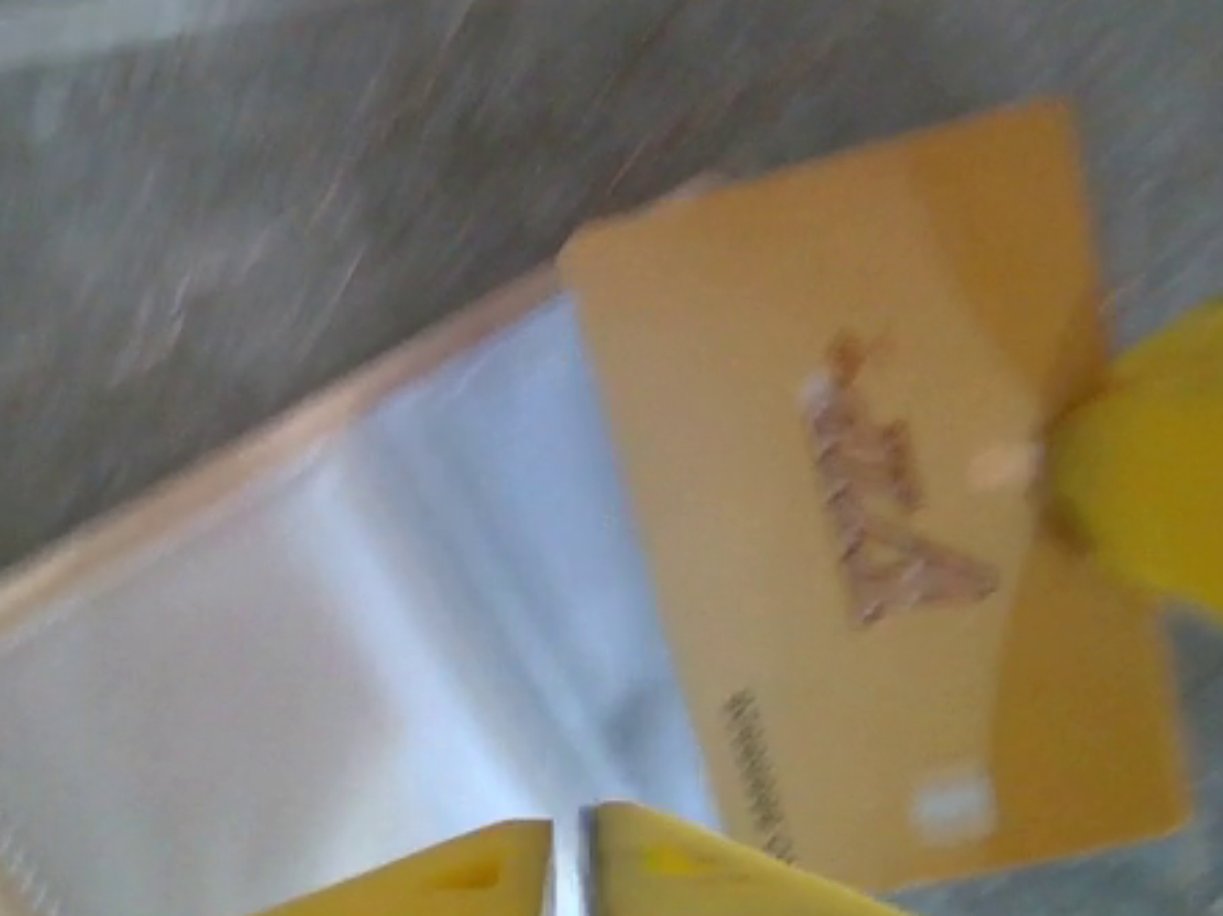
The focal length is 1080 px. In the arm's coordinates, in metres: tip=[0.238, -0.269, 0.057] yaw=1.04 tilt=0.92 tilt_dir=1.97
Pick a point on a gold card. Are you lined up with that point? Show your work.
Gold card: pixel (837, 346)
Where the gripper would land, going straight down: (332, 830)
Gap right in the picture ≈ 0.032 m
Gap up in the picture ≈ 0.052 m
Picture right, in the arm's axes = (cos(yaw), sin(yaw)) = (cos(1.04), sin(1.04)) = (0.506, 0.862)
Picture up, in the arm's axes = (-sin(yaw), cos(yaw)) = (-0.862, 0.506)
Move = gap right × picture right + gap up × picture up = 0.032 × (0.506, 0.862) + 0.052 × (-0.862, 0.506) = (-0.029, 0.054) m
Goal = tip + move = (0.238, -0.269) + (-0.029, 0.054) = (0.209, -0.215) m
Distance to move = √((-0.029)² + 0.054²) = 0.061 m
Lined up (within 0.02 m)? 0.061 ≥ 0.02, so no
